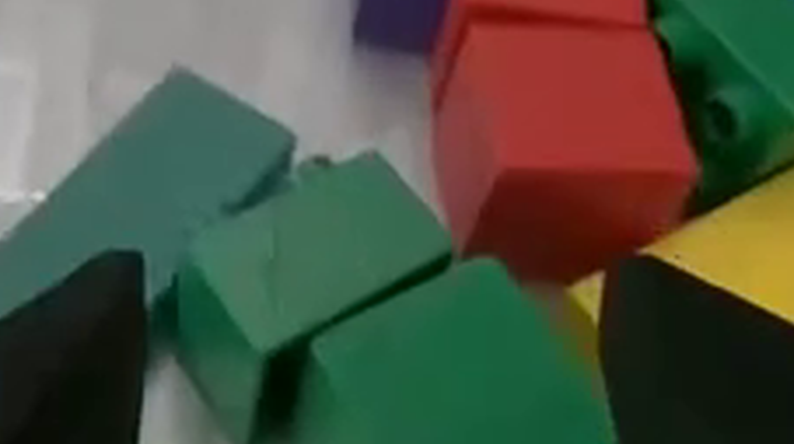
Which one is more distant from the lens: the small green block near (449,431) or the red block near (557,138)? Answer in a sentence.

The red block sits farther back.

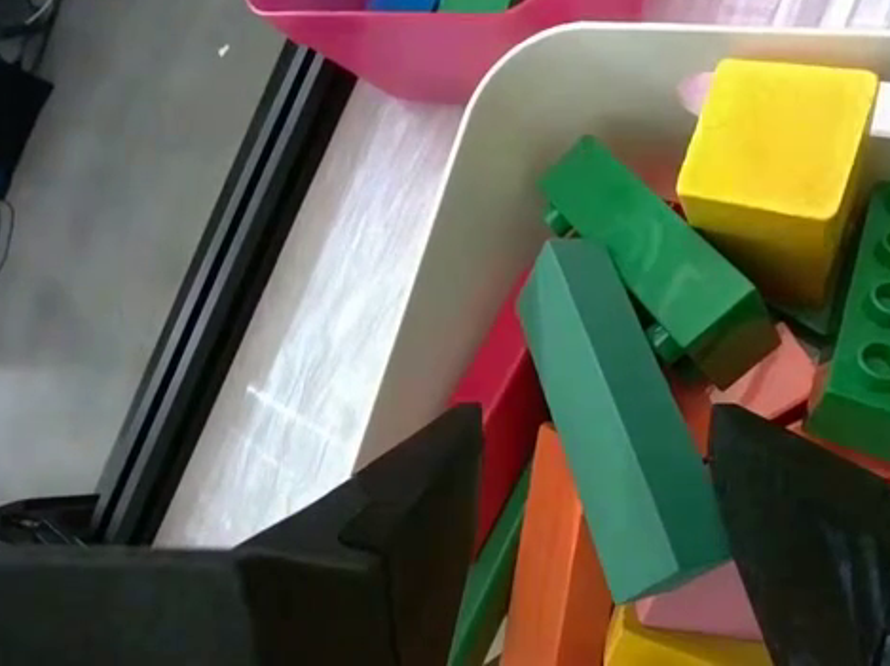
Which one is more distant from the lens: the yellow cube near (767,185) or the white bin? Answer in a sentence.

The white bin sits farther back.

